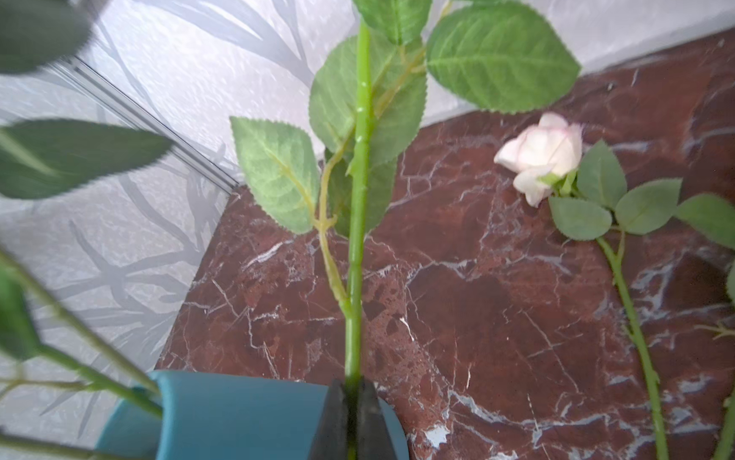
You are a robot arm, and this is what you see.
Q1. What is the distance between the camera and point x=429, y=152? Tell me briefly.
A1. 41.8 cm.

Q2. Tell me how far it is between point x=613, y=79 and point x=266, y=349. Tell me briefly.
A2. Approximately 52.0 cm.

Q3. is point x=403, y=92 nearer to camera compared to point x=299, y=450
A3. Yes

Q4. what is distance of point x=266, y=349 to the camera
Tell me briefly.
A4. Depth: 40.0 cm.

